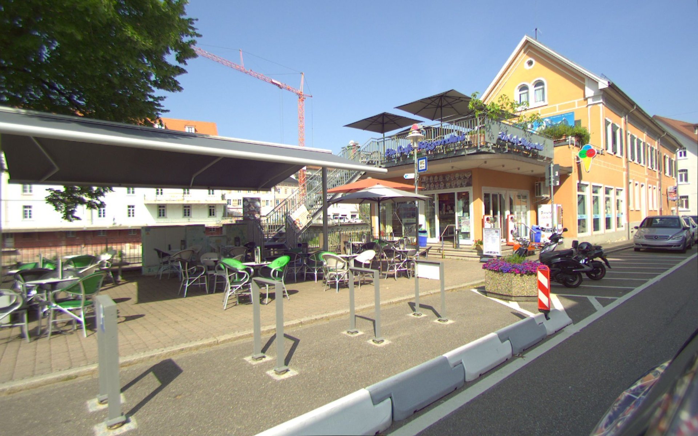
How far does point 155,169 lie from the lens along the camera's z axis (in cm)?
926

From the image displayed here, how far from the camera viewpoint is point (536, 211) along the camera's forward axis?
17139 millimetres

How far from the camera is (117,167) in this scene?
8.74 metres

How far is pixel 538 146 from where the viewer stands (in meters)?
15.2

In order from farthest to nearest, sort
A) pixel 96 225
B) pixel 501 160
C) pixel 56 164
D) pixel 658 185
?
pixel 96 225 → pixel 658 185 → pixel 501 160 → pixel 56 164

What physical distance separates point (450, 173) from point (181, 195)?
48.9 meters

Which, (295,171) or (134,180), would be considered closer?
(134,180)

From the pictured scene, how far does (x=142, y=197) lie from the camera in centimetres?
5412

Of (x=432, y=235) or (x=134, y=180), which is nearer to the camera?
(x=134, y=180)

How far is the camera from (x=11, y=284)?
571cm

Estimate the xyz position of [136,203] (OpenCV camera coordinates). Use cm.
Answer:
(-3093, -147, 5375)

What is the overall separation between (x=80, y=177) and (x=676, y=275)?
15293 millimetres

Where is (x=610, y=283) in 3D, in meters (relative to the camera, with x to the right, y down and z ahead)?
(6.03, 1.52, 8.16)

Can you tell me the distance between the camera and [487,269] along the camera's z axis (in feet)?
23.3

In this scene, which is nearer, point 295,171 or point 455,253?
point 295,171

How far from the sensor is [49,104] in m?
8.60

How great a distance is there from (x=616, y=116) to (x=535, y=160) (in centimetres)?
1244

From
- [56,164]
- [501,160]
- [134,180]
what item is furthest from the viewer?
[501,160]

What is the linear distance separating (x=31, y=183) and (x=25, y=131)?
574cm

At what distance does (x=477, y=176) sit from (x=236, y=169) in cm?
892

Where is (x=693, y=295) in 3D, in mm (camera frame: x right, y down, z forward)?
(6516, 1477, 6741)

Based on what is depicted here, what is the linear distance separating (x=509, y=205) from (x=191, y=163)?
12408 mm

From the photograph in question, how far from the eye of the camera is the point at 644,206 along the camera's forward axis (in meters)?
26.1
